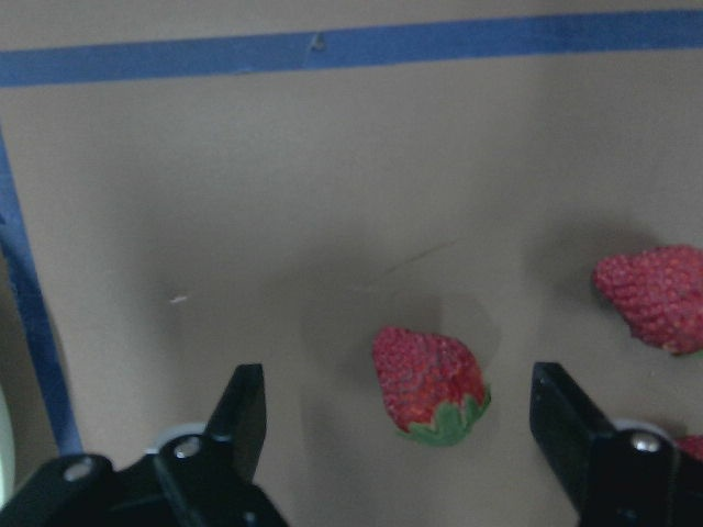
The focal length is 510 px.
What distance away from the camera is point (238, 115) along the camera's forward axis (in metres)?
0.15

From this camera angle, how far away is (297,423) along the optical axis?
0.592 feet

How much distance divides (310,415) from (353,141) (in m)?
0.10

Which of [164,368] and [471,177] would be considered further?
[164,368]

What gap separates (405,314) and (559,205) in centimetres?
5.7

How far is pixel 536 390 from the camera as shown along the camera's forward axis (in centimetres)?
14.4

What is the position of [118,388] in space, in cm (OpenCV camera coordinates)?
(-8.4, 4.4, 17.8)

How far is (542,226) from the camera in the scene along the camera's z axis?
155mm

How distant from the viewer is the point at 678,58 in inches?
5.44

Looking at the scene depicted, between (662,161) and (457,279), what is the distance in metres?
0.07

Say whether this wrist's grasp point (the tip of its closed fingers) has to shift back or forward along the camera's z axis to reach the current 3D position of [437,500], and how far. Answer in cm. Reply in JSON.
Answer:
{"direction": "forward", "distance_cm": 3.0}

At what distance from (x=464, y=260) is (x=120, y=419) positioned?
0.13 meters

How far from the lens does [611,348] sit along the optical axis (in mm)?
167

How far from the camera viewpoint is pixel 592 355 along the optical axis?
168mm

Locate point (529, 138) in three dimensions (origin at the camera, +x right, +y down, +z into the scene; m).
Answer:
(0.048, -0.035, 0.146)

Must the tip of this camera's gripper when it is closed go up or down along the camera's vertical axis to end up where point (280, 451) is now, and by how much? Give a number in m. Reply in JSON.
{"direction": "down", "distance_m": 0.030}

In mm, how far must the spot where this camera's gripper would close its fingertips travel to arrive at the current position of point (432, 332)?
21

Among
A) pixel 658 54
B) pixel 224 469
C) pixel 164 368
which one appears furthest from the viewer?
pixel 164 368

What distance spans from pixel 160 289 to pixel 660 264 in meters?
0.15

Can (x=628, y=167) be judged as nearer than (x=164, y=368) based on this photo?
Yes

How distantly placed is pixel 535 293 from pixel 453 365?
0.04m

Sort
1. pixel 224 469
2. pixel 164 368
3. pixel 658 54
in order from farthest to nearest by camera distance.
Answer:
1. pixel 164 368
2. pixel 658 54
3. pixel 224 469

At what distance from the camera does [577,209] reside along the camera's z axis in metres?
0.15

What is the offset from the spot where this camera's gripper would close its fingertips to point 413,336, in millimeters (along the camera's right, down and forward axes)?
(5, -15, 0)

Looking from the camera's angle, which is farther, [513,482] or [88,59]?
[513,482]

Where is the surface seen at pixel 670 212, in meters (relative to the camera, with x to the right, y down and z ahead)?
(0.092, -0.015, 0.152)

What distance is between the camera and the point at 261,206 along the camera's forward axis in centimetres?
15.6
